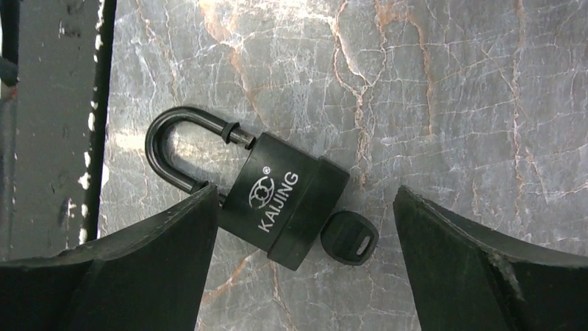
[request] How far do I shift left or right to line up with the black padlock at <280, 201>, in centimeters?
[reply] Left: 1.3 cm.
